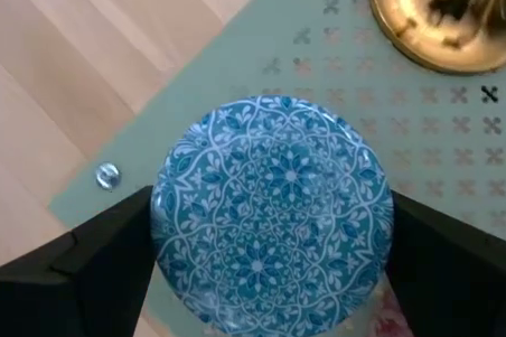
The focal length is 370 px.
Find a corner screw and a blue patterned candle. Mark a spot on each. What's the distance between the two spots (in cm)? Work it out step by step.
Corner screw: pixel (108, 176), depth ≈ 12.1 cm
Blue patterned candle: pixel (270, 216), depth ≈ 8.5 cm
Gap in the image plane ≈ 5.1 cm
Depth gap = 12.1 − 8.5 = 3.6 cm
Straight-line distance = √(gap in the image plane² + depth gap²) = √(5.1² + 3.6²) = 6.2 cm
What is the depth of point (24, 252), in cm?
25.3
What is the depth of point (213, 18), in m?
0.263
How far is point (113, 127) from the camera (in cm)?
25.8
